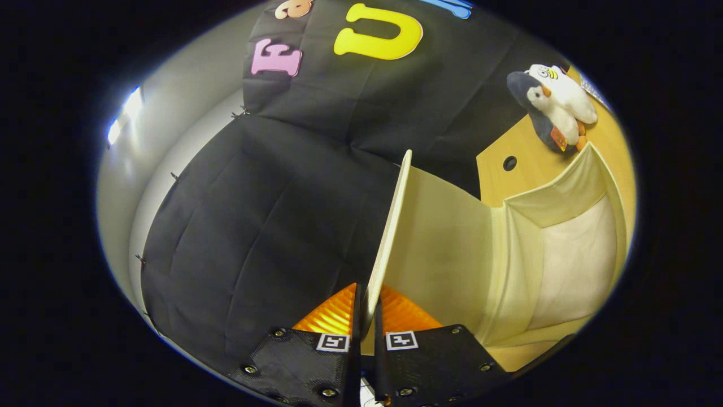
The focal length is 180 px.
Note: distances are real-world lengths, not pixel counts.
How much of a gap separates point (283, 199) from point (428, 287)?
0.69 meters

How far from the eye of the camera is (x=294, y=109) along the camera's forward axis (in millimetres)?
793

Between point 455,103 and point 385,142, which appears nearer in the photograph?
point 455,103

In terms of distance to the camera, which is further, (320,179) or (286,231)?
(320,179)

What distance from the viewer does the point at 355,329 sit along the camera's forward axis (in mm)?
79

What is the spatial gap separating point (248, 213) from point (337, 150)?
0.53 m

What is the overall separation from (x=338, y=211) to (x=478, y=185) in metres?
0.71

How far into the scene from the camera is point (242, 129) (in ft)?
2.62

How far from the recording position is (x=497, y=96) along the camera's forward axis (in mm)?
413

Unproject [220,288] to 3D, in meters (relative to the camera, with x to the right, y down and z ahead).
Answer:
(-0.575, 0.351, 0.491)

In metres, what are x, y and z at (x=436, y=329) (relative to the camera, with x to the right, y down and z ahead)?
(0.034, 0.067, 0.069)

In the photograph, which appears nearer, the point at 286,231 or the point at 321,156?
the point at 286,231

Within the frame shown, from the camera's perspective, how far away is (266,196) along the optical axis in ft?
2.28

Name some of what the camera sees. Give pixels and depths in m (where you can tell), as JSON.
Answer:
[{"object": "dark-and-white penguin", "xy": [536, 104]}, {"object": "pale room wall", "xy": [147, 164]}, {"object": "white plush", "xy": [565, 92]}, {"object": "storage box", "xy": [565, 254]}, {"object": "wooden desk", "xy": [530, 164]}, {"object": "black cloth wall", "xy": [254, 226], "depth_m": 0.637}]

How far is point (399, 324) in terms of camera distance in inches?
3.35

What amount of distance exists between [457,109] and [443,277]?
0.70 meters

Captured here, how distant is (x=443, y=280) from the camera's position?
0.18 m

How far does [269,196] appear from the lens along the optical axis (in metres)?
0.70
